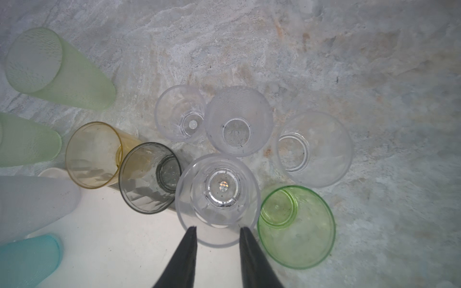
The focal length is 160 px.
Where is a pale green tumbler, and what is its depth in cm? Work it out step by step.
Location: (50, 72)
Endpoints: (53, 101), (70, 44)
Apparent size = √((70 - 53)² + (101 - 44)²) = 59 px
True size ≈ 6.9 cm
Depth = focal length · true size / apparent size = 160 · 6.9 / 59 = 18.7 cm
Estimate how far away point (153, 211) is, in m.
0.178
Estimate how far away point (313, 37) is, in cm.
25.7
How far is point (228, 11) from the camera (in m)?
0.277
